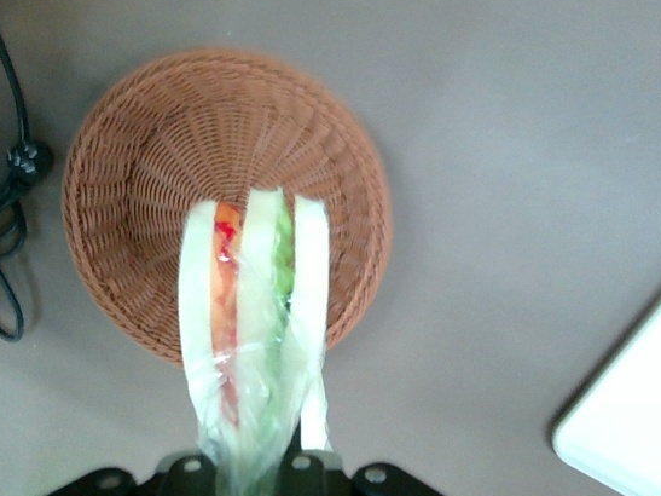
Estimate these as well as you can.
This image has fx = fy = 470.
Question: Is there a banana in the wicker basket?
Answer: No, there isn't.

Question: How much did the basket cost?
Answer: Can't tell from the photo.

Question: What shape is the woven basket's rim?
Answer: Round.

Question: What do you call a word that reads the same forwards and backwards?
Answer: It is called a palindrome.

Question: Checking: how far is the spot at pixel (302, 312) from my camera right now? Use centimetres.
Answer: I'd estimate 13.7 centimeters.

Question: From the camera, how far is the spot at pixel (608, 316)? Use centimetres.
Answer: The depth is 45.7 centimeters.

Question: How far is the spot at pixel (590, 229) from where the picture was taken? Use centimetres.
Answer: 43.6 centimeters or so.

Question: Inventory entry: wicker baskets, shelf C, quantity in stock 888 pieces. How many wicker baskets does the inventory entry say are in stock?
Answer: 888 pieces

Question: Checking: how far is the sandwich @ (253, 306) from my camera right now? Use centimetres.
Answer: Somewhere near 13.3 centimeters.

